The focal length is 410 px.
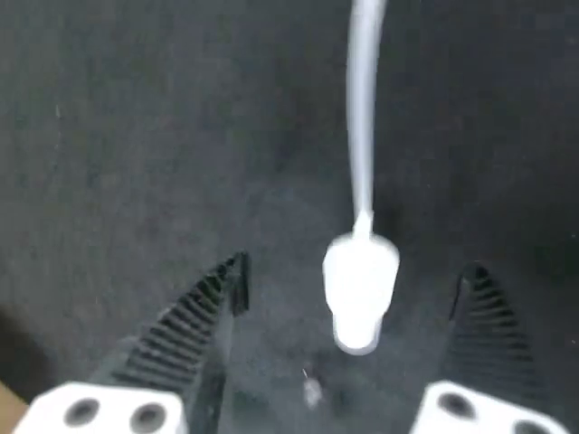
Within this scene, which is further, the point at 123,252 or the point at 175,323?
the point at 123,252

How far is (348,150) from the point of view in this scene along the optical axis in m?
0.151

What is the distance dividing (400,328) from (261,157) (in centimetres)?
8.3

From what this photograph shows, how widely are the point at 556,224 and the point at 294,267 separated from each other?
0.091 metres

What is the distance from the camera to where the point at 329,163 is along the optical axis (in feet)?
0.502

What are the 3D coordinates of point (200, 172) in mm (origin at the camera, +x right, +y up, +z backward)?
(-34, 16, -167)

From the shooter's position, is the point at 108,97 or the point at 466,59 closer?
the point at 466,59

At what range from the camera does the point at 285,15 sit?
0.491ft

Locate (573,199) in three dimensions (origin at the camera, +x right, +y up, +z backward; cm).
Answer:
(9.4, 0.4, -13.4)

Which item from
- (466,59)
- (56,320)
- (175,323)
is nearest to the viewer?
(175,323)

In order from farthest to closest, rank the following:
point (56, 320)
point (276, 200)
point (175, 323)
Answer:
point (56, 320) → point (276, 200) → point (175, 323)

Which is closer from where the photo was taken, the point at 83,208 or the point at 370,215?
the point at 370,215

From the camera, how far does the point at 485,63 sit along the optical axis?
0.445 ft

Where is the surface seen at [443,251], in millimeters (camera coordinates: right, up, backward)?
(57, -14, -146)

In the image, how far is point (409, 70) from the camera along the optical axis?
0.142 m

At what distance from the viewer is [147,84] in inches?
6.57

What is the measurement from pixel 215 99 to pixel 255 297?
81 millimetres

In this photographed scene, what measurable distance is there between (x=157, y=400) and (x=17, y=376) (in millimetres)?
175

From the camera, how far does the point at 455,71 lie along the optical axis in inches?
5.44

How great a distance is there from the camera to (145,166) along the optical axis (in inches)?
6.78

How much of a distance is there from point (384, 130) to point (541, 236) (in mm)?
63

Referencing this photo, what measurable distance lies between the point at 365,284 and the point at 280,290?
0.047 m

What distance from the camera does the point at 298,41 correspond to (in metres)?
0.150
